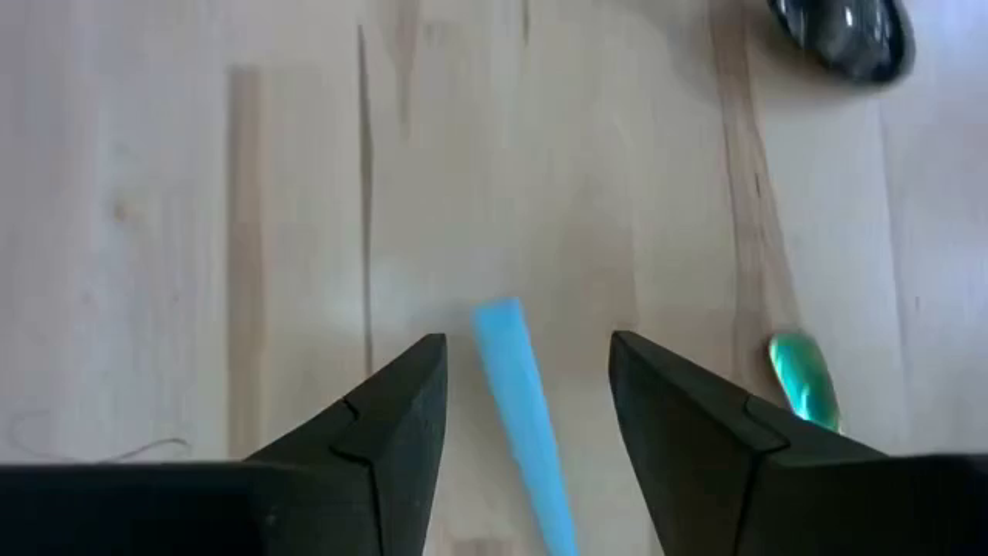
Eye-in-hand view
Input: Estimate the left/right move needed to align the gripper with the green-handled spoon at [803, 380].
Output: 3.5 in right
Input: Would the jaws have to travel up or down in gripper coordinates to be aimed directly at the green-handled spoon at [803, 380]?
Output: Down
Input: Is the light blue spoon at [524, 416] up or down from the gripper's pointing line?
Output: Down
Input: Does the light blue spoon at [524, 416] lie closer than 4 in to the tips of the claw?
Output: Yes
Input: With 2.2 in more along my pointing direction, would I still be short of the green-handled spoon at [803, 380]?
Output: No
